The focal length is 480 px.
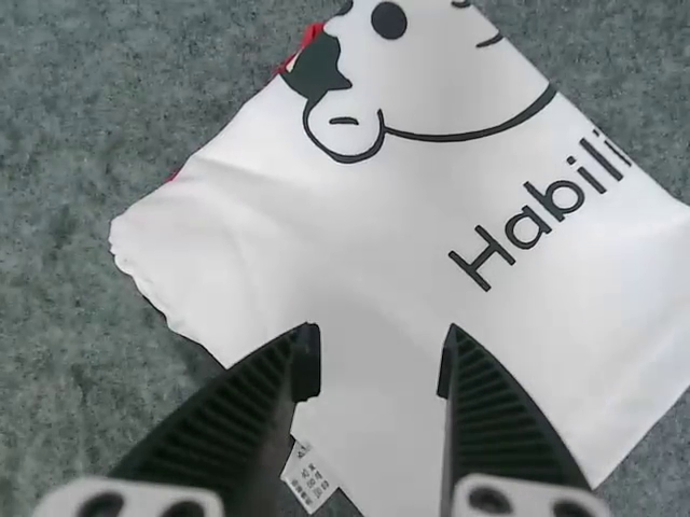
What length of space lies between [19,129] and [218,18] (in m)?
0.108

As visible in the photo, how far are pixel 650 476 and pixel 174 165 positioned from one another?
0.270m

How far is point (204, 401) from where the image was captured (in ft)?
0.317

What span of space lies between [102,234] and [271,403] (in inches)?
6.34

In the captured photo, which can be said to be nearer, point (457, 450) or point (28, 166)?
point (457, 450)

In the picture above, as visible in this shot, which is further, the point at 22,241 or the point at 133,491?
the point at 22,241

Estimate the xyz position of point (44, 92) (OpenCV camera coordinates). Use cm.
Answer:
(-14.7, -7.9, 23.1)

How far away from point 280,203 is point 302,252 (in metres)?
0.023

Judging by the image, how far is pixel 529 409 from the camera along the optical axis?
96 mm

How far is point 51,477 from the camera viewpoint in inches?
8.14

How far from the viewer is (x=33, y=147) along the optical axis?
226mm

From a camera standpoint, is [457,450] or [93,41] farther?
[93,41]

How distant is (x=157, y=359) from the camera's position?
0.714 ft

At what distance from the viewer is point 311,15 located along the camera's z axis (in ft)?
0.817

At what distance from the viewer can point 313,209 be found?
205 mm

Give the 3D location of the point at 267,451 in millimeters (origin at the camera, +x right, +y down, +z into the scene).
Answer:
(-17, 37, 94)

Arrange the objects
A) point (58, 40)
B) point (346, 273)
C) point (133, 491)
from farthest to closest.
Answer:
1. point (58, 40)
2. point (346, 273)
3. point (133, 491)

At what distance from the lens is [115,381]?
0.705ft

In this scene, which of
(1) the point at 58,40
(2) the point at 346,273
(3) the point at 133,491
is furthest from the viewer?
(1) the point at 58,40

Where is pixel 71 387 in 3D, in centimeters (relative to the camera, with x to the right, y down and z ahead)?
(-12.4, 5.6, 21.3)

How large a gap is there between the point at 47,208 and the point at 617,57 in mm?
297

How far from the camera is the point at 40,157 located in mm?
226

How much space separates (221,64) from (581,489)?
0.765 feet
